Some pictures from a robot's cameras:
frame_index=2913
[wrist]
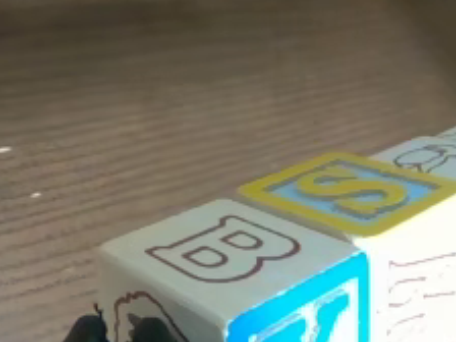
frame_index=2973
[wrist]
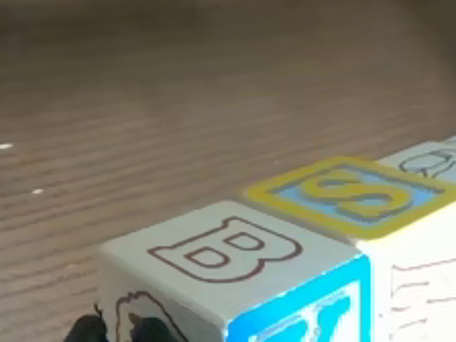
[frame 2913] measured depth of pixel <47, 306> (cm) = 20.4
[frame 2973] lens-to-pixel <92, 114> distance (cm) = 21.7
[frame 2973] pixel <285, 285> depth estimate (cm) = 9.2
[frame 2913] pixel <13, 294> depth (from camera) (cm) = 19.6
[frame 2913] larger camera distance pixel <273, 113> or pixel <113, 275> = pixel <273, 113>
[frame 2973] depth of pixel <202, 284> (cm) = 9.2
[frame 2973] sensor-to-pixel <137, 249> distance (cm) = 10.2
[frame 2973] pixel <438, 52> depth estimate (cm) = 35.9
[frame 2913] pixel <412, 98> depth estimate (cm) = 34.2
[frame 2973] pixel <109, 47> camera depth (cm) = 22.3
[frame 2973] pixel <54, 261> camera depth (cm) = 20.5
